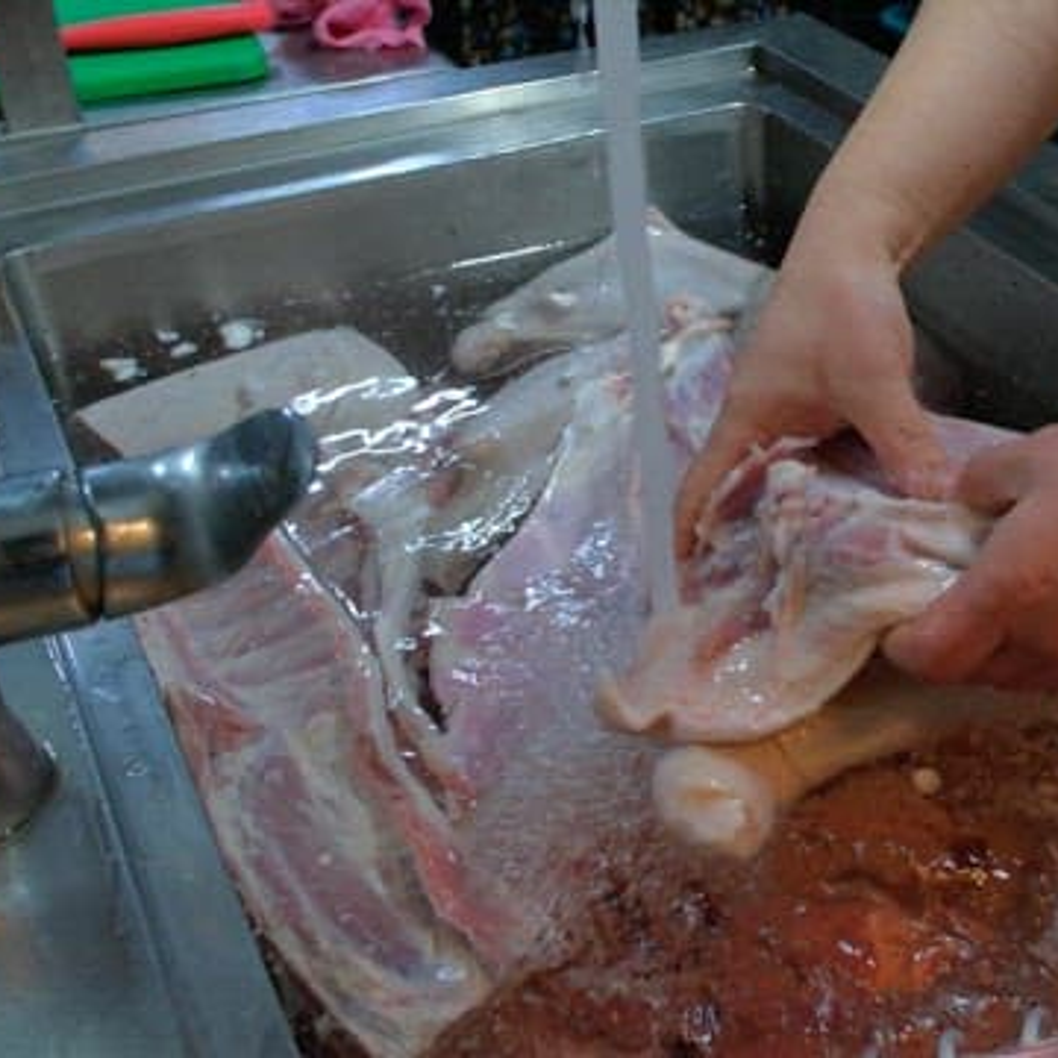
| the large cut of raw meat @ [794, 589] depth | 1.096m. |
